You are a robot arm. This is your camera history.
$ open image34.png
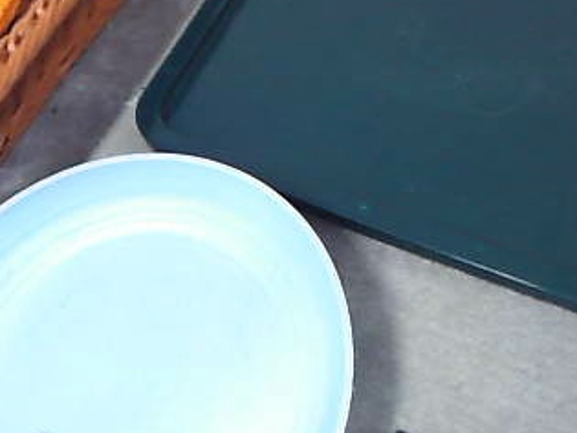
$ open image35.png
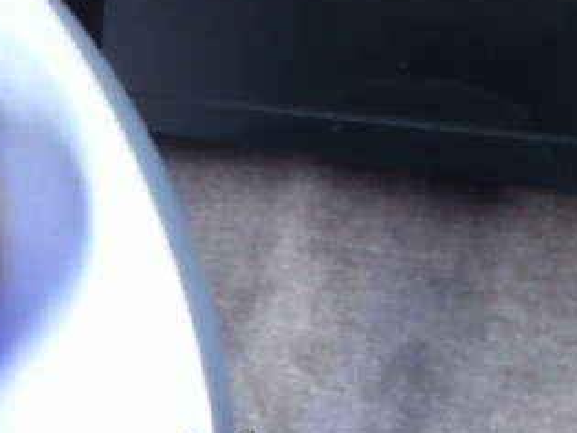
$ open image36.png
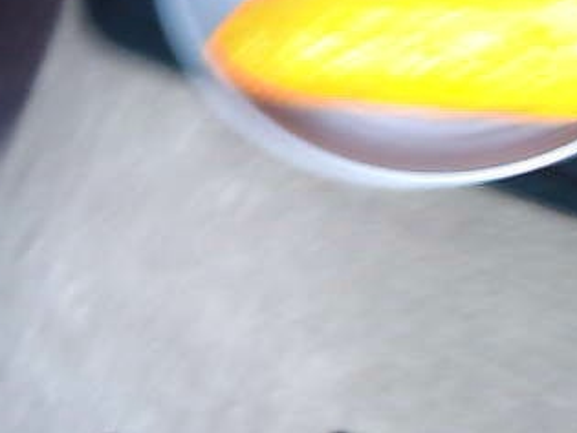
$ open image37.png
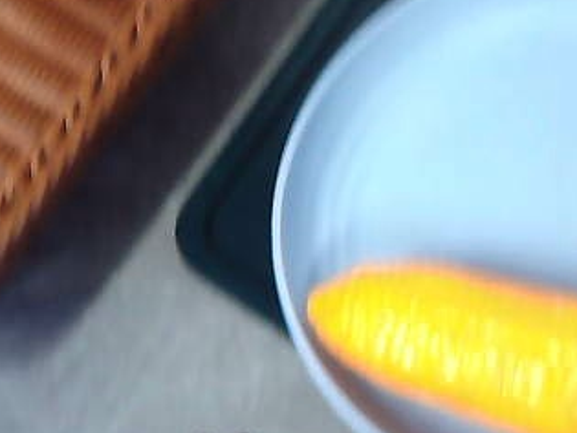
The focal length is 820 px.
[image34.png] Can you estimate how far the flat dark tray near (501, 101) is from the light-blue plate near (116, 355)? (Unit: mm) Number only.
190
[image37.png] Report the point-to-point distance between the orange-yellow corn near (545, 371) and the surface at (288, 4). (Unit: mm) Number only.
203
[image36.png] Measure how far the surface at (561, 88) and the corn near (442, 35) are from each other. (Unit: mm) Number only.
37
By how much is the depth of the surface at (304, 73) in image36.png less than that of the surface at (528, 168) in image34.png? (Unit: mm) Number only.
61
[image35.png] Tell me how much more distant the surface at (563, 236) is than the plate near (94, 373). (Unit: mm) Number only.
45
